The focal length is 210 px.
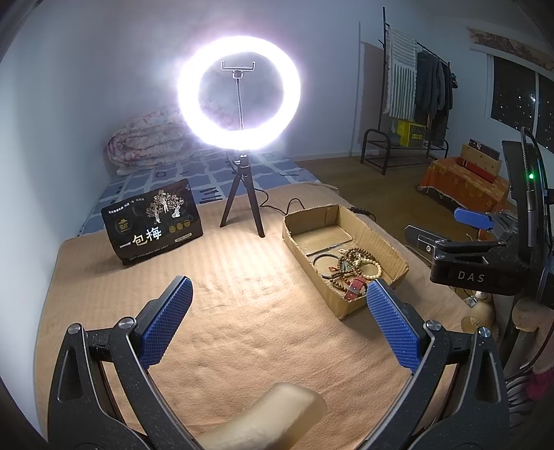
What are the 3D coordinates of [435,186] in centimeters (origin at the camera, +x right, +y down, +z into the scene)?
(128.6, -26.0, 137.3)

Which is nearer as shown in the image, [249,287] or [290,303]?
[290,303]

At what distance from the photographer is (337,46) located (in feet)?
4.940

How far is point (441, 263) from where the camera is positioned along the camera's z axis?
113 mm

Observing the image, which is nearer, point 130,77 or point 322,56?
point 130,77

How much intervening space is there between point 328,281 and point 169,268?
13.81 inches

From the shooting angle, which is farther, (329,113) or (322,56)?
(329,113)

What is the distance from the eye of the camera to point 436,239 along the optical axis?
0.142 meters

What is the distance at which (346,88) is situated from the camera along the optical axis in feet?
5.918

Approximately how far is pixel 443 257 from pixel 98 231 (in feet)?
2.688

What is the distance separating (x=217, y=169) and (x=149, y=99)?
901mm

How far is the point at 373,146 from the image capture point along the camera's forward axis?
230.1cm

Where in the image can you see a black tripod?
(251, 204)

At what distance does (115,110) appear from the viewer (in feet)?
3.472

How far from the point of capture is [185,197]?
1.607 ft

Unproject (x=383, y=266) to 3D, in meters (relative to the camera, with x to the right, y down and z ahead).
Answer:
(0.236, 0.106, 0.424)

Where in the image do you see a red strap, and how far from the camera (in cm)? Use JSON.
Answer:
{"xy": [356, 287], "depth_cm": 32.5}

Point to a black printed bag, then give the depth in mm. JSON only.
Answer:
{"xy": [152, 221], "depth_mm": 446}

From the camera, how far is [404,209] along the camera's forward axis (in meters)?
1.315

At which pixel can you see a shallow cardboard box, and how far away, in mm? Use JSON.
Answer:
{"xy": [384, 248], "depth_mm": 421}

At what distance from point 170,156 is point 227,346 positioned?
3.600 ft
